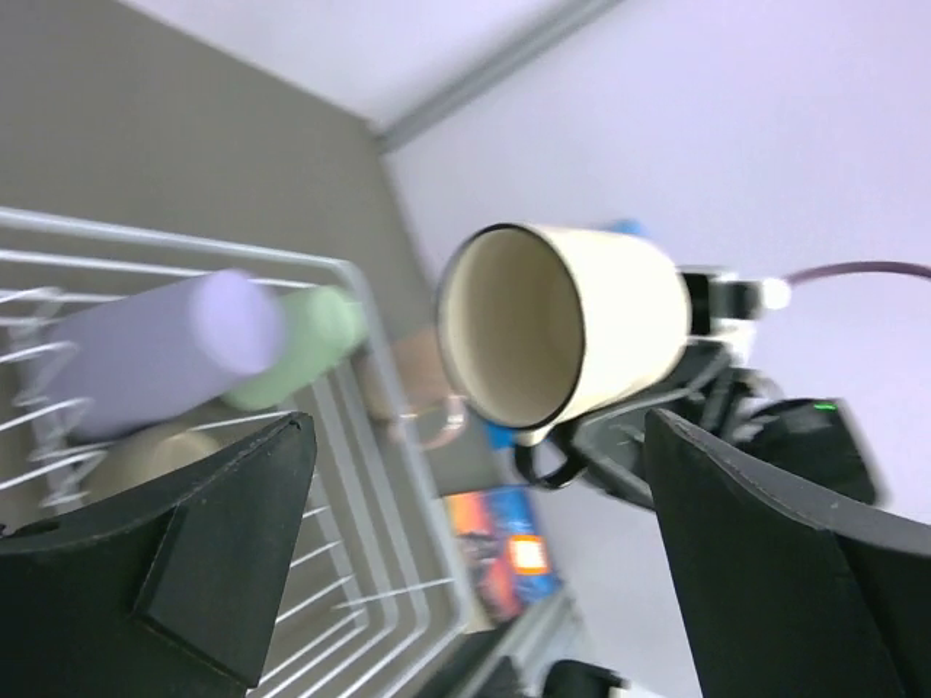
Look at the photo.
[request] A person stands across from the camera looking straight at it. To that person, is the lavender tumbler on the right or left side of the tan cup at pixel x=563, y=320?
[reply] right
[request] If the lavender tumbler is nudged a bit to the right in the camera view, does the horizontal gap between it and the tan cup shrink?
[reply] yes
